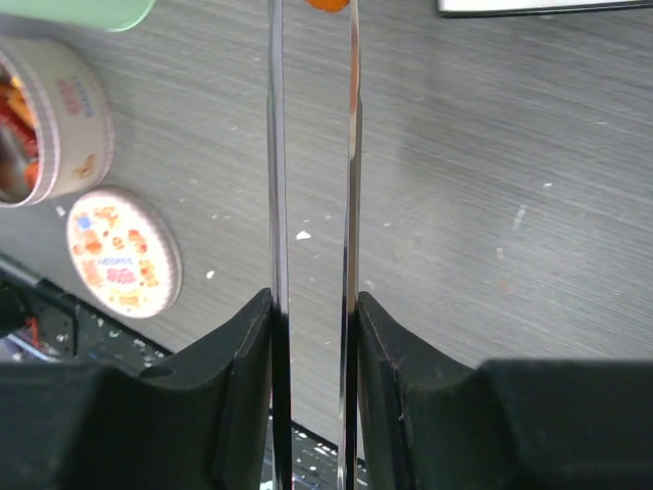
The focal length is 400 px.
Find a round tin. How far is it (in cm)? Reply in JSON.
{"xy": [123, 250], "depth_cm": 37.8}
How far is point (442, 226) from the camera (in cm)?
27.1
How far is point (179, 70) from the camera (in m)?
0.305
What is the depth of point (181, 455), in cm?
5.0
